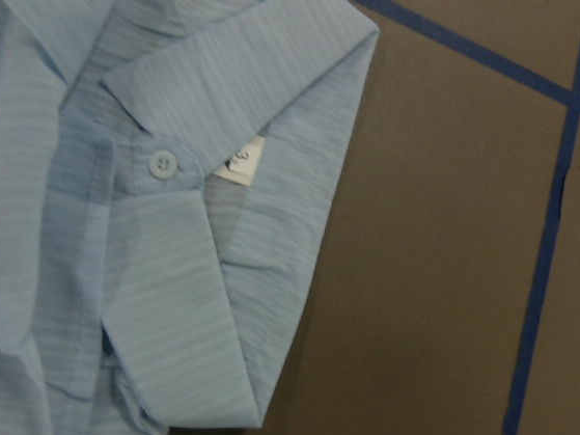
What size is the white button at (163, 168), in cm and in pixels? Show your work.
Real size ≈ 1.3 cm
Endpoints: (163, 150), (163, 179)
Size in pixels = 179 - 150 = 29 px
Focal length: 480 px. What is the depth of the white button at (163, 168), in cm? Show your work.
Distance from the camera = focal length · real size / size in pixels = 480 · 1.3 / 29 = 21.5 cm
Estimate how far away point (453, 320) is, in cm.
24.9
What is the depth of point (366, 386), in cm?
23.2
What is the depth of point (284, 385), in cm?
22.1
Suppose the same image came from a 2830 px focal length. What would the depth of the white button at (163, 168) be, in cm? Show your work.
Distance from the camera = focal length · real size / size in pixels = 2830 · 1.3 / 29 = 126.9 cm
